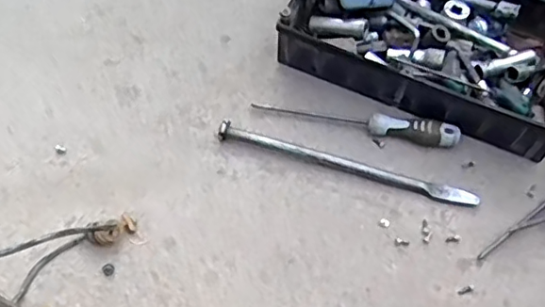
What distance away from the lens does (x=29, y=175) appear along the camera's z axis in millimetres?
667

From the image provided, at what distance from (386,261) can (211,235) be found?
196 mm

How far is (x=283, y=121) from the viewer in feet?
2.36

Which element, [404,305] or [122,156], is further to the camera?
[122,156]

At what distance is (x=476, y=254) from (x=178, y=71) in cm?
42.5

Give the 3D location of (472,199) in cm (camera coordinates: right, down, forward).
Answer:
(23.3, 5.3, 67.6)

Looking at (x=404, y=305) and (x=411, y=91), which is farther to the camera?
(x=411, y=91)

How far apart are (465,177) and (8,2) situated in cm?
63.6

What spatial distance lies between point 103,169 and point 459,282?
424 mm

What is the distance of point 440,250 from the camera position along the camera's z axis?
653 millimetres

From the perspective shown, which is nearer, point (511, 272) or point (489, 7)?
point (511, 272)

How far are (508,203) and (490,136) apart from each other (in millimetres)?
85

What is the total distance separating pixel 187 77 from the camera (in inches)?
29.41

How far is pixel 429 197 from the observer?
0.68m

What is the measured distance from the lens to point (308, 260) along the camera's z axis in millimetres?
644

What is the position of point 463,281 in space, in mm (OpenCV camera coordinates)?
(210, 140, 638)

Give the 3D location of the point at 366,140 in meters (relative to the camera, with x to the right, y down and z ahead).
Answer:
(0.115, -0.016, 0.711)

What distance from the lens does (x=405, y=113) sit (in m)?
0.73

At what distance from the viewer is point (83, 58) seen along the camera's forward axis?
0.75 metres

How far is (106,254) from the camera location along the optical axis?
62.7 centimetres

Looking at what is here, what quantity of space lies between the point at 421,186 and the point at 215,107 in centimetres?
26.9
